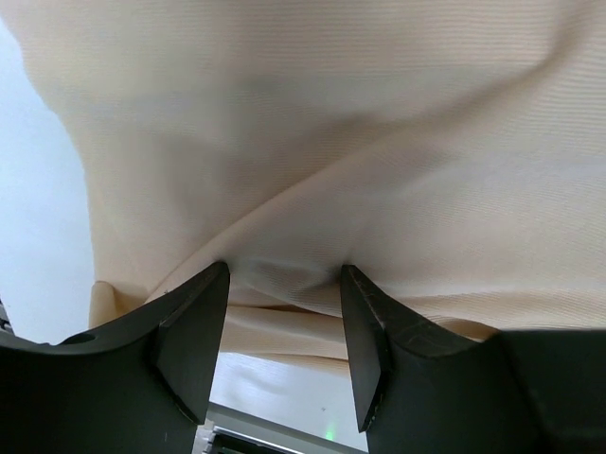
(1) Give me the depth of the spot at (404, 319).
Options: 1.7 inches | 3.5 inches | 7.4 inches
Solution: 3.5 inches
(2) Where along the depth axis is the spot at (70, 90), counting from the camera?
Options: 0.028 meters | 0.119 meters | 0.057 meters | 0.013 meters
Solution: 0.119 meters
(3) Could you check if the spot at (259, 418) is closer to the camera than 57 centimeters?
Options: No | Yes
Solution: Yes
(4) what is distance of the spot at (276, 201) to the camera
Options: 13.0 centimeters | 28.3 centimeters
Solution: 13.0 centimeters
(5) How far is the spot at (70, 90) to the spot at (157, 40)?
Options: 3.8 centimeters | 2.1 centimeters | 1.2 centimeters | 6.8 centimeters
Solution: 3.8 centimeters
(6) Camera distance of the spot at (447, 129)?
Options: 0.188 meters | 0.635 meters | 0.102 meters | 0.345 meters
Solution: 0.102 meters
